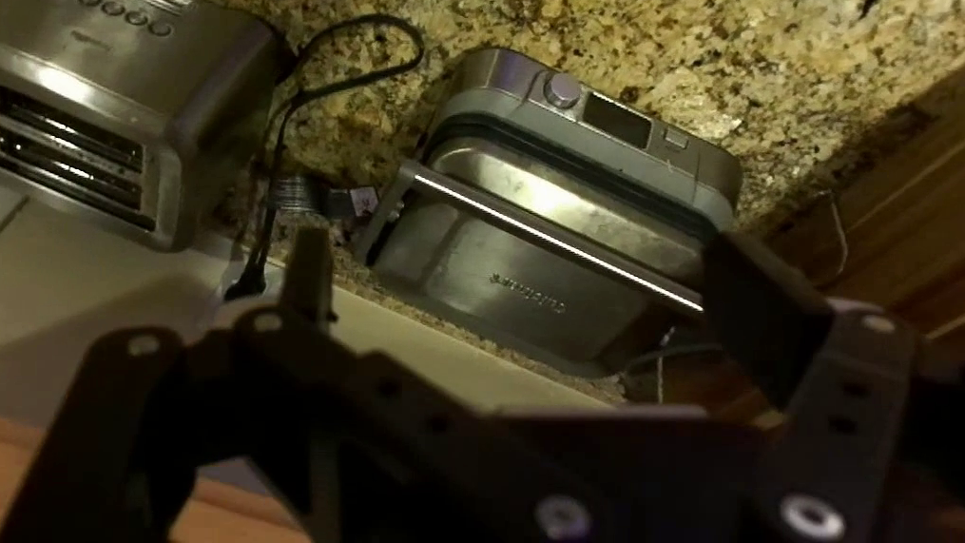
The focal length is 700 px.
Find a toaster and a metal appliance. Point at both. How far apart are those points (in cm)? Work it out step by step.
Toaster: pixel (106, 78), depth ≈ 59.9 cm
Metal appliance: pixel (550, 218), depth ≈ 60.9 cm
Gap across the image ≈ 40.2 cm
Depth gap = 60.9 - 59.9 = 1.0 cm
Total distance = √(gap across the image² + depth gap²) = √(40.2² + 1.0²) = 40.2 cm
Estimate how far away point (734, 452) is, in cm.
8.9
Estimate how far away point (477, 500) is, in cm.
7.1
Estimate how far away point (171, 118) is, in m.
0.60
